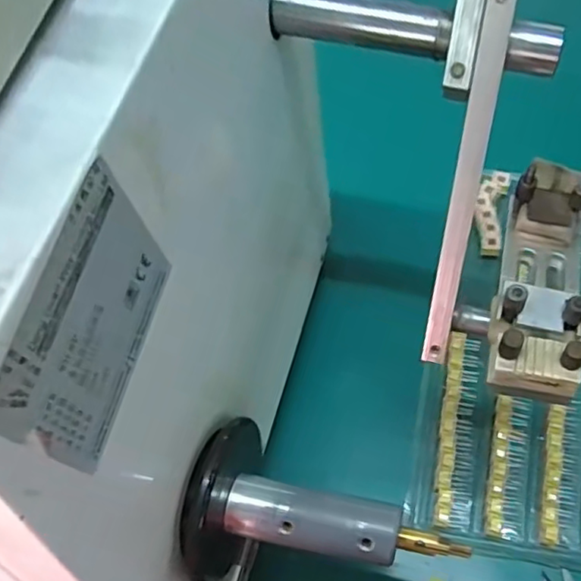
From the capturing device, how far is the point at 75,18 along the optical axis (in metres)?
0.218

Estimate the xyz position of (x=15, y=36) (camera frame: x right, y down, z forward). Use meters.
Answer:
(-0.073, -0.066, 0.199)

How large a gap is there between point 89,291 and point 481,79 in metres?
0.189

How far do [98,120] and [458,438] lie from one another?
310mm

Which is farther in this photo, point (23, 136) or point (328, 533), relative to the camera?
point (328, 533)

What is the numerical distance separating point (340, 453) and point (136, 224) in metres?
0.257

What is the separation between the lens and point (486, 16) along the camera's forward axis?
0.268m

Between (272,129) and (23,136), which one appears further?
(272,129)

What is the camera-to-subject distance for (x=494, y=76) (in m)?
0.275

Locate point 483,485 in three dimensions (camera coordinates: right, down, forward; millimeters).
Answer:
(134, 136, 390)

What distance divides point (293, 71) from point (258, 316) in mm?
126

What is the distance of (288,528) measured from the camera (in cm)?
28.6

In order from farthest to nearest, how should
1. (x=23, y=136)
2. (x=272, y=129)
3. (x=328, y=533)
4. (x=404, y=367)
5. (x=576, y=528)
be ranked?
(x=404, y=367) → (x=576, y=528) → (x=272, y=129) → (x=328, y=533) → (x=23, y=136)

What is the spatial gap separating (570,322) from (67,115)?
0.209 meters

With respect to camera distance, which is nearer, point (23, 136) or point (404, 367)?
point (23, 136)

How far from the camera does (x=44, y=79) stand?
0.204 meters

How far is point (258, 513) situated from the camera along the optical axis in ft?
0.956

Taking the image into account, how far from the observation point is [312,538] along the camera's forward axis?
0.926ft

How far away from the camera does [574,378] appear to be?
24.5cm

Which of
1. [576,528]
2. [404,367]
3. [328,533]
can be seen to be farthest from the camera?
[404,367]

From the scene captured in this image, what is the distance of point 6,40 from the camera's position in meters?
0.195

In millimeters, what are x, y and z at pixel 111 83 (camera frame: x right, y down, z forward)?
(-49, -57, 202)

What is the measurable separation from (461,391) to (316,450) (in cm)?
11.4
